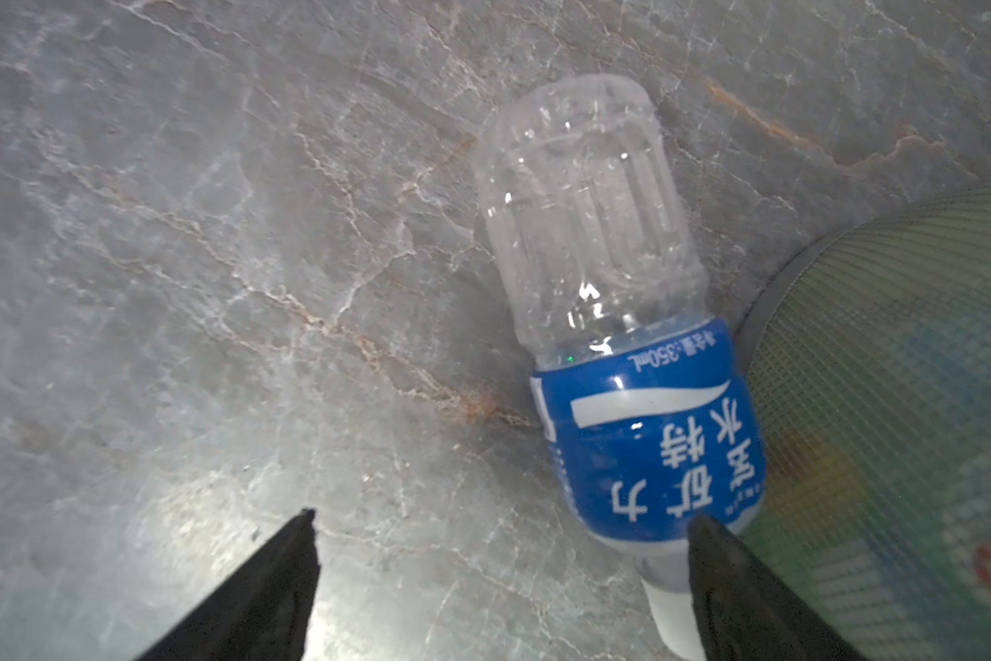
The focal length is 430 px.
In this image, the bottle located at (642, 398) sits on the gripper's right.
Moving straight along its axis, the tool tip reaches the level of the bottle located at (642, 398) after 2.8 cm.
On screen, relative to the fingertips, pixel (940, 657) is lower.
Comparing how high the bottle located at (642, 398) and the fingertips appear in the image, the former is higher.
